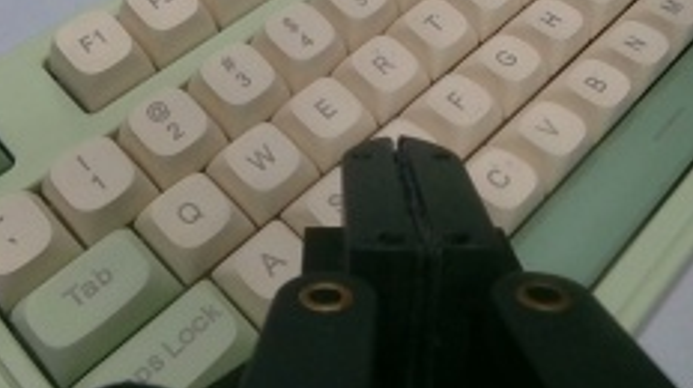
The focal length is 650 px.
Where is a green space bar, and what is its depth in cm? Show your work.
Location: (592, 216)
Opposite edges: (630, 114), (687, 166)
Apparent size = √((687 - 630)² + (166 - 114)²) = 77 px
True size ≈ 1.7 cm
Distance = focal length × true size / apparent size = 650 × 1.7 / 77 = 14.4 cm
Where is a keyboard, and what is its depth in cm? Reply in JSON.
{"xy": [503, 1], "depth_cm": 16.5}
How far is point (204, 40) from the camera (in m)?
0.156
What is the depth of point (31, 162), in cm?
13.6
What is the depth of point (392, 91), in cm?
14.8
